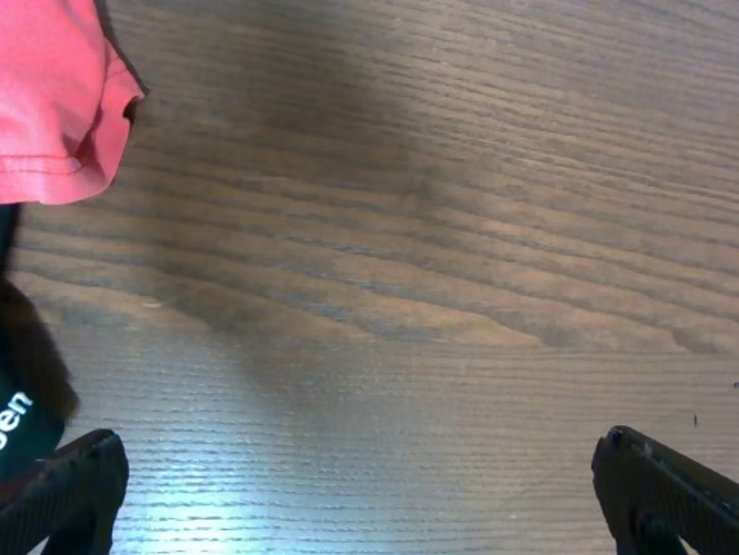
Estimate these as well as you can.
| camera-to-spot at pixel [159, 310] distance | 8.3in |
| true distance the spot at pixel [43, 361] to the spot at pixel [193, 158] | 4.1in |
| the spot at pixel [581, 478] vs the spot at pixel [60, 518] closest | the spot at pixel [60, 518] |
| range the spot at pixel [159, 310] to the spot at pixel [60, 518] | 5.7in |
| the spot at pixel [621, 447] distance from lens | 3.5in |
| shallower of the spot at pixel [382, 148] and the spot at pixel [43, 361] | the spot at pixel [43, 361] |
